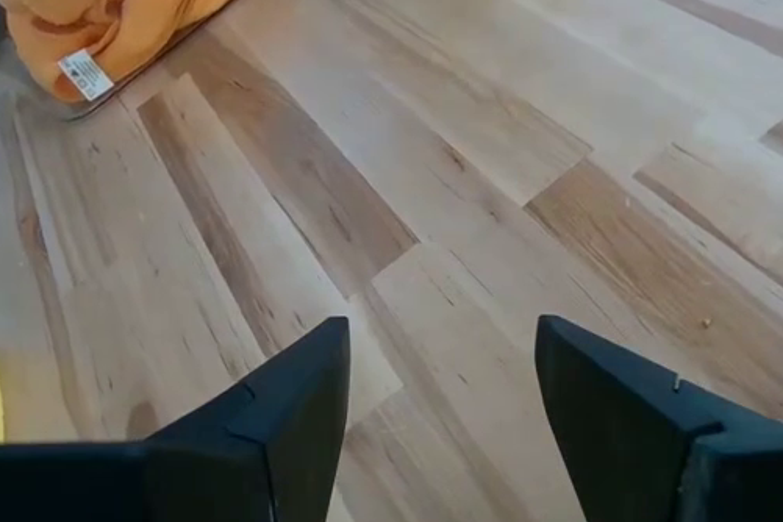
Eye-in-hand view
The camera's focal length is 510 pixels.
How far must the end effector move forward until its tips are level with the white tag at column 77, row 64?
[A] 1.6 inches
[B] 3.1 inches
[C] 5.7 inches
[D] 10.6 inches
D
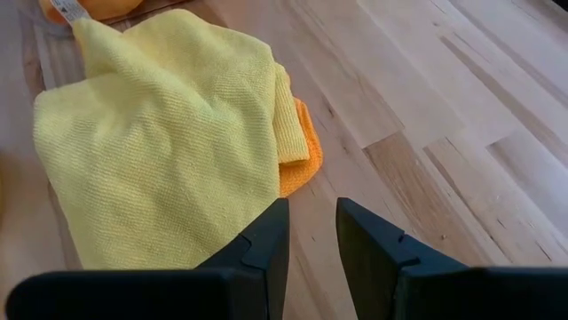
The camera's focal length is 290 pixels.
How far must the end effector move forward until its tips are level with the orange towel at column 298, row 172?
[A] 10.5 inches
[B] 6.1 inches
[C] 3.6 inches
C
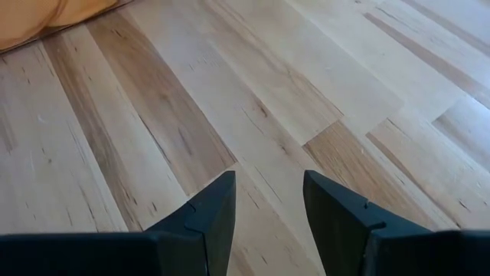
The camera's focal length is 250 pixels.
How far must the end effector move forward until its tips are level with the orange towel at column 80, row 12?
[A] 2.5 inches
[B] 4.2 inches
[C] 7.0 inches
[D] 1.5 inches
C
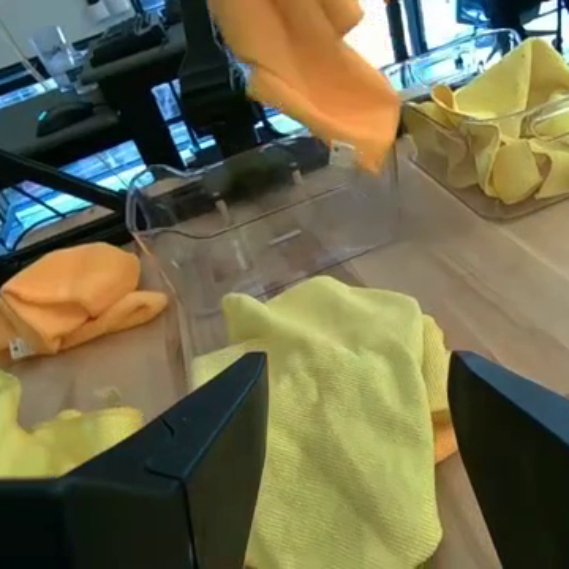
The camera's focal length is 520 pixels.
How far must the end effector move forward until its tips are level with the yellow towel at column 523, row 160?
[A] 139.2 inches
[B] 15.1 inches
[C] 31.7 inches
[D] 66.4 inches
B
